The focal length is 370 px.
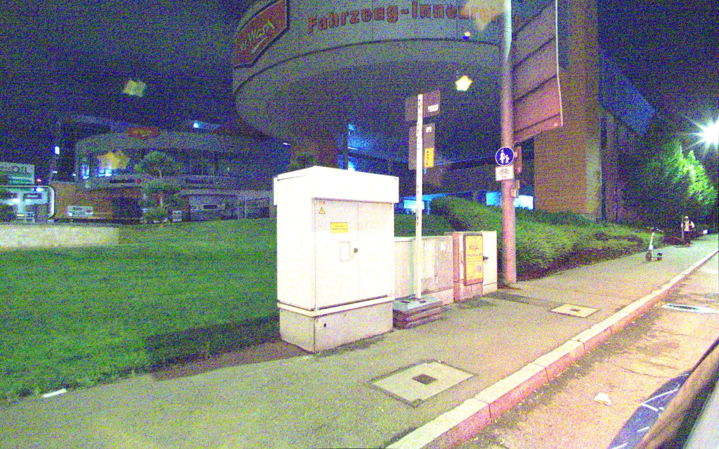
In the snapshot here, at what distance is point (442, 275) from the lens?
609cm

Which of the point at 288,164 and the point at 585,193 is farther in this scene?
the point at 585,193

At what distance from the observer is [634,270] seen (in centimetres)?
1039

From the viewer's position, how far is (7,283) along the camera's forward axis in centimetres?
466

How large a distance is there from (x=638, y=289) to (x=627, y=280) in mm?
1282

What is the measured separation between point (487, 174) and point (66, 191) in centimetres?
5731

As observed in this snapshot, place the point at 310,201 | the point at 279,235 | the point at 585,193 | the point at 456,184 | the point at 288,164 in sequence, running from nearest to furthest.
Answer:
the point at 310,201, the point at 279,235, the point at 288,164, the point at 585,193, the point at 456,184

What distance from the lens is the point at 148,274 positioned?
5644 millimetres

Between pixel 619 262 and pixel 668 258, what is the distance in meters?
3.27

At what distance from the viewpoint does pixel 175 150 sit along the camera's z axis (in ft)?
175

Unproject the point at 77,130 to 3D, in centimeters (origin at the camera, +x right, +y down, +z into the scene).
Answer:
(-4011, -1249, 5383)

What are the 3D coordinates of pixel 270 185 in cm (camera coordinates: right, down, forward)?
(-1205, -480, 5351)

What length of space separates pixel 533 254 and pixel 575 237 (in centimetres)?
516

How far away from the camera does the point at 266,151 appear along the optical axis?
53.2 meters

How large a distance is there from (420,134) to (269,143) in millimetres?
50863

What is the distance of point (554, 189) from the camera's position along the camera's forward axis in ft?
82.8

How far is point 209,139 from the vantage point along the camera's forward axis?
48919 mm

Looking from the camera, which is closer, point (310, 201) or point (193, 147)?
point (310, 201)

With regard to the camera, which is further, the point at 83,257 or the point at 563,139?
the point at 563,139

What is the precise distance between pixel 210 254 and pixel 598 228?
18.0 m

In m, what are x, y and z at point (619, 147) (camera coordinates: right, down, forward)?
(24.52, -6.44, 34.44)

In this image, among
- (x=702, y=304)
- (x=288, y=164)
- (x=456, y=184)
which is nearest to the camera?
(x=702, y=304)

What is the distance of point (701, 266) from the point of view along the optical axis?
1218cm
